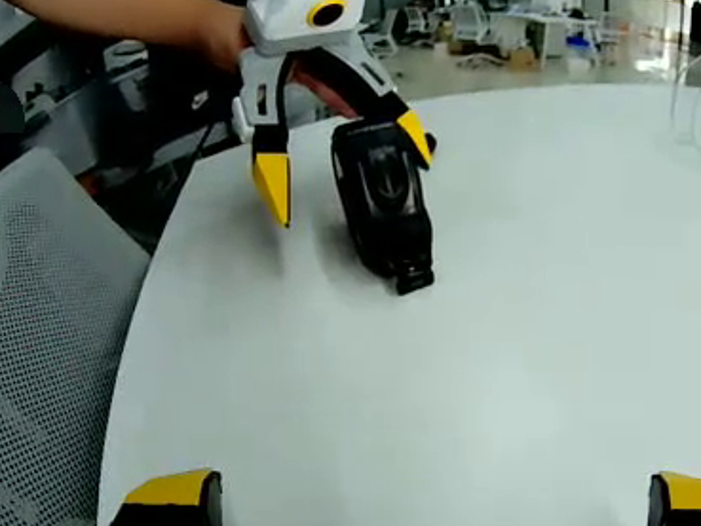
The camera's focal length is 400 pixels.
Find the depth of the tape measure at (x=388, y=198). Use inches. about 9.0 inches
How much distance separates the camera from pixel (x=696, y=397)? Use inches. about 4.9 inches
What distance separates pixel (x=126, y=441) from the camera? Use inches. about 7.5 inches
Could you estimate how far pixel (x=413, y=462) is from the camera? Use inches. about 5.9 inches
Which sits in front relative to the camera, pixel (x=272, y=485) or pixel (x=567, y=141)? pixel (x=272, y=485)
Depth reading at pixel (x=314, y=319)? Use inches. about 9.4 inches
